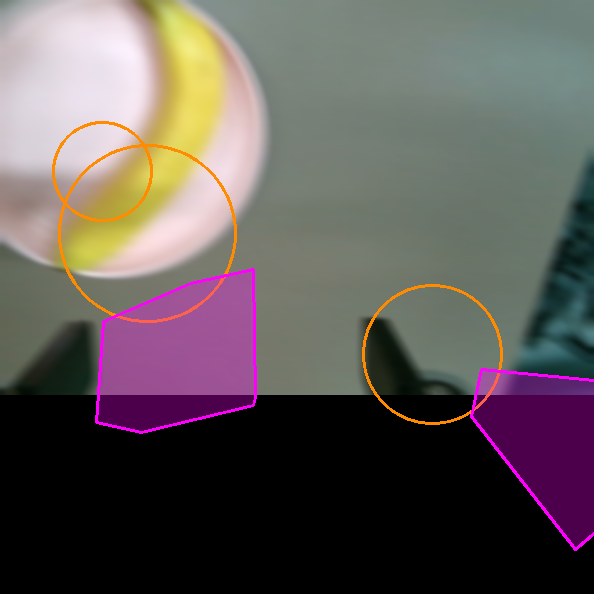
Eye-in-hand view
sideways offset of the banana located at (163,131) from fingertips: 0.052 meters left
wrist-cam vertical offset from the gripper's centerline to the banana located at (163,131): 0.064 meters up
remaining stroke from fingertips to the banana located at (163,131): 0.155 meters
